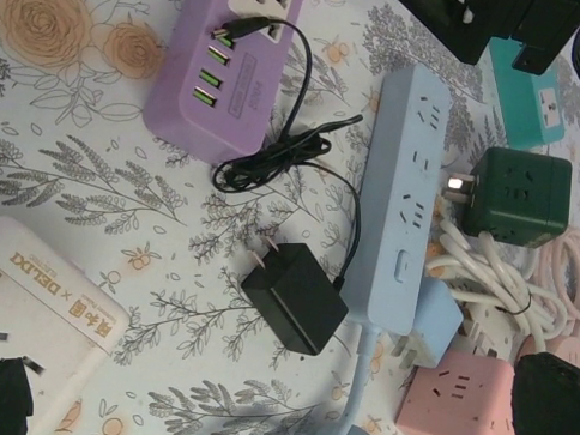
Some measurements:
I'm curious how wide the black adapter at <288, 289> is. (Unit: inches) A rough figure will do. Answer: About 2 in.
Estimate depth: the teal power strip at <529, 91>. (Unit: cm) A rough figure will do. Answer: 44 cm, roughly.
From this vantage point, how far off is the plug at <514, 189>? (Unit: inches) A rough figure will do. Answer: Somewhere near 14 in.
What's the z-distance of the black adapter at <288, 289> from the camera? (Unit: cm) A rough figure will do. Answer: It's 26 cm away.
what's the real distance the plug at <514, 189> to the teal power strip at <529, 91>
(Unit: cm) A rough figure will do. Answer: ~13 cm
